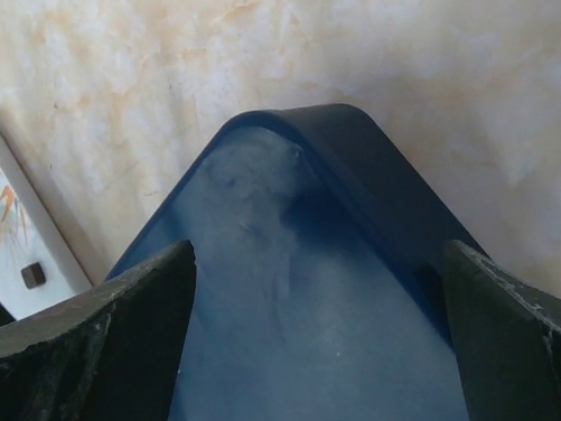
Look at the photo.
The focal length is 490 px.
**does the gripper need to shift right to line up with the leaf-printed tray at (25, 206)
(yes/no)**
no

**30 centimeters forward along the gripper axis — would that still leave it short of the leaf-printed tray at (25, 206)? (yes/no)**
no

